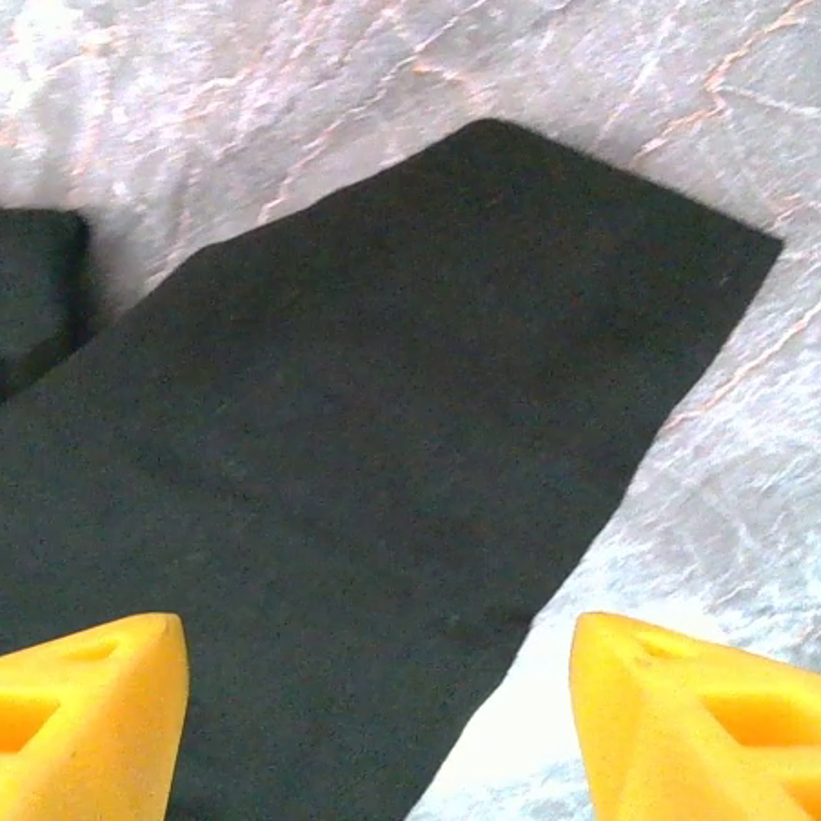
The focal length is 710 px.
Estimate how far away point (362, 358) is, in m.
0.14
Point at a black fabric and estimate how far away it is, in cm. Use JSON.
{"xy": [356, 438], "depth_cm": 14.1}
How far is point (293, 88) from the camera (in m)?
0.13
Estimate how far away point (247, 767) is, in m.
0.17
